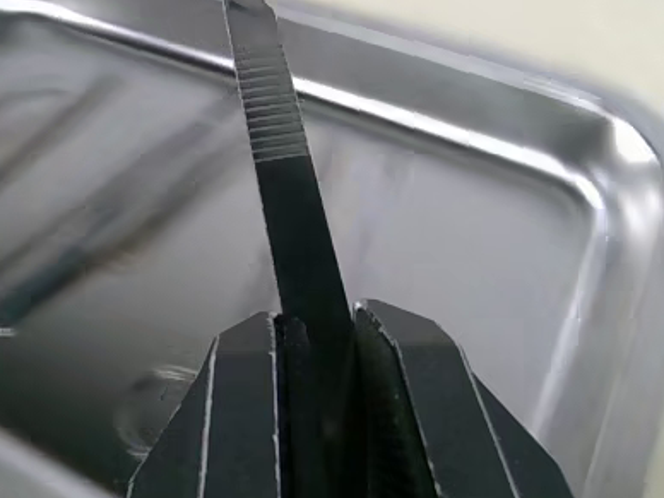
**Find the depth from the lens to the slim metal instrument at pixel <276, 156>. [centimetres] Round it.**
Approximately 10 centimetres

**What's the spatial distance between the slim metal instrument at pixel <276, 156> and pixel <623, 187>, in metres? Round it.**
Approximately 0.17 metres

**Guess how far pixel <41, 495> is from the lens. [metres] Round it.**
Approximately 0.14 metres

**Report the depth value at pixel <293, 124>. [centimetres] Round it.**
Approximately 11 centimetres

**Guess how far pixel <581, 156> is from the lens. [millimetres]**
Approximately 242 millimetres

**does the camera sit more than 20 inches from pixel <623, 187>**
No

